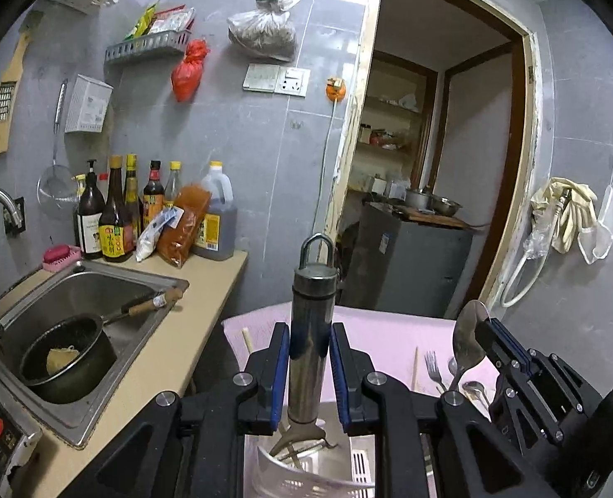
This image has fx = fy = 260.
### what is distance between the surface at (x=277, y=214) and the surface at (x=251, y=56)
47.5 centimetres

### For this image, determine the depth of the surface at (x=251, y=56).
54.6 centimetres

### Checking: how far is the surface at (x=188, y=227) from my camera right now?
57.4 centimetres

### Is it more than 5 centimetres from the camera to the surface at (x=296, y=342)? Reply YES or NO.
YES

